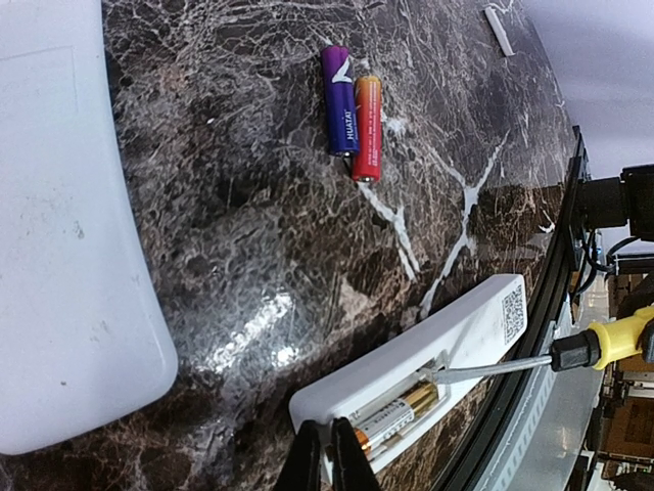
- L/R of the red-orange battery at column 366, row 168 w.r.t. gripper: Right
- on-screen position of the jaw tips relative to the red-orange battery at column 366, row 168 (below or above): Below
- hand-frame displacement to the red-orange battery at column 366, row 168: 1cm to the right, 6cm up, 6cm forward
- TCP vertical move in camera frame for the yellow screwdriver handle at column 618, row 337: Up
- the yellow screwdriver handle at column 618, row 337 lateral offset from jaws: 11cm to the right
